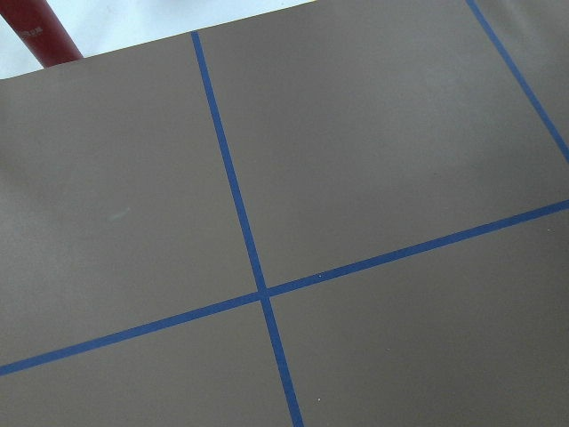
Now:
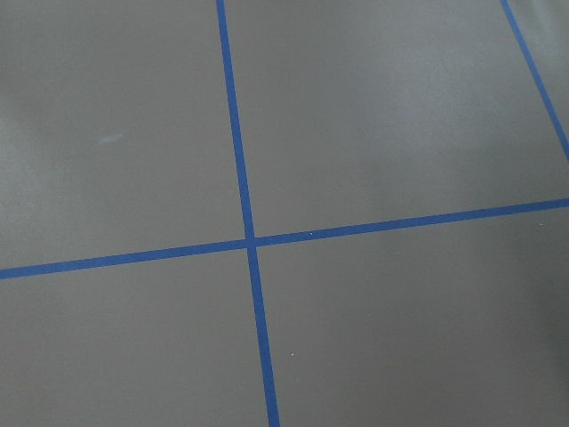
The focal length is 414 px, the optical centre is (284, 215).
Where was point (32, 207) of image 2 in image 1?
[57, 292]
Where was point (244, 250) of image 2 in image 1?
[258, 302]
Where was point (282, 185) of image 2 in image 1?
[285, 232]
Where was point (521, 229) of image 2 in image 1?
[529, 237]
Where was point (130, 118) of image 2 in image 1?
[134, 192]
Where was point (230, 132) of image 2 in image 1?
[229, 189]
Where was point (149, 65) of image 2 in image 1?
[145, 138]
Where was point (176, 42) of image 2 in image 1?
[167, 111]
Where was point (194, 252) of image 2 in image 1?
[211, 311]
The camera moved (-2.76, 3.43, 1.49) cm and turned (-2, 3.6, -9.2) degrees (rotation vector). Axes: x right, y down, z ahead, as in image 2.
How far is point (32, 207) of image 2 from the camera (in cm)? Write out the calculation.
Same point in image 1: (57, 292)
Lens distortion: small
With the camera's turn undone = (57, 292) rotated by (2, -3.6, 9.2) degrees = (14, 239)
Disparity in y = 239 − 207 = 32 px
Pixels from centre = 239 − 215 = 24 px
Depth = (focal length × move down − pixels from centre × move ahead) / disparity = (414 × 3.43 − 24 × 1.49) / 32 = (1420.02 − 35.76) / 32 = 1384.26 / 32 = 43.3 cm
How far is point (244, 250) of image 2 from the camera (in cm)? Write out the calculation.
Same point in image 1: (258, 302)
Lens distortion: small
With the camera's turn undone = (258, 302) rotated by (2, -3.6, 9.2) degrees = (220, 280)
Disparity in y = 280 − 250 = 30 px
Pixels from centre = 280 − 215 = 65 px
Depth = (focal length × move down − pixels from centre × move ahead) / disparity = (414 × 3.43 − 65 × 1.49) / 30 = (1420.02 − 96.85) / 30 = 1323.17 / 30 = 44.1 cm
